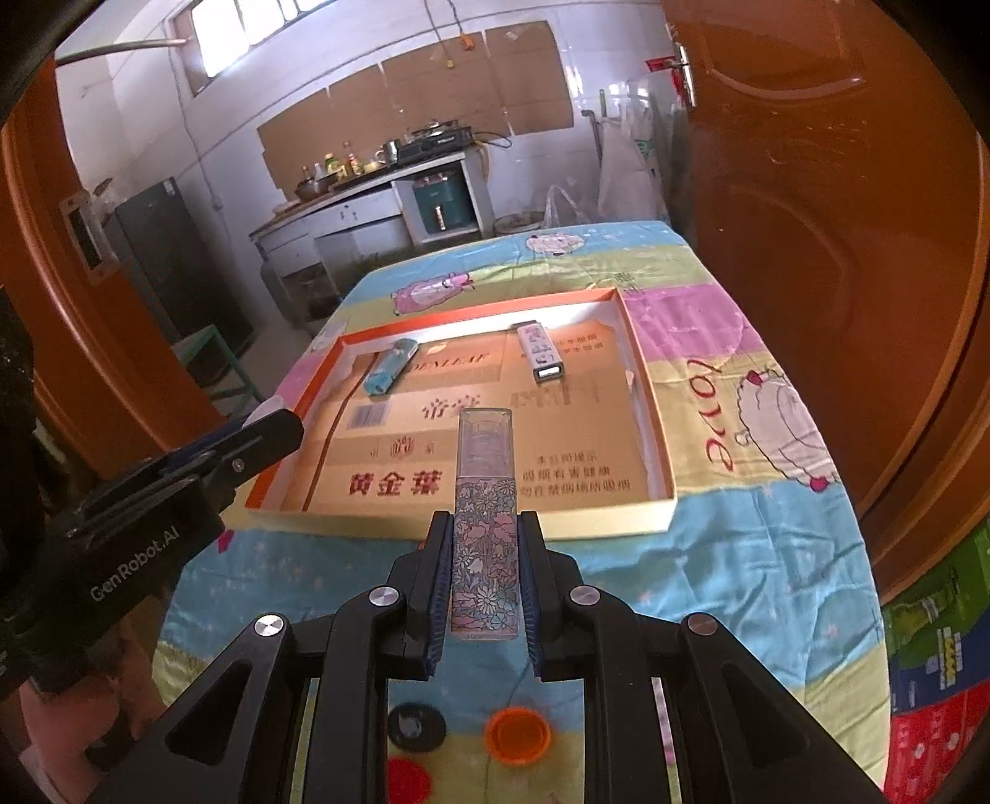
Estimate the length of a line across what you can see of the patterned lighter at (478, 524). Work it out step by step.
True size ≈ 1.9 cm
Edges: (454, 524), (515, 524)
Size in pixels = 515 − 454 = 61 px
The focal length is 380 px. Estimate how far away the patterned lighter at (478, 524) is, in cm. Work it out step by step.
Distance from the camera = focal length × true size / size in pixels = 380 × 1.9 / 61 = 11.8 cm
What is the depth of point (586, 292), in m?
0.33
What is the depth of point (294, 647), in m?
0.06
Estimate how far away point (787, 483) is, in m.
0.19
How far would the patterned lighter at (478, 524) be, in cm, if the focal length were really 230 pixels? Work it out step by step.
Distance from the camera = focal length × true size / size in pixels = 230 × 1.9 / 61 = 7.2 cm
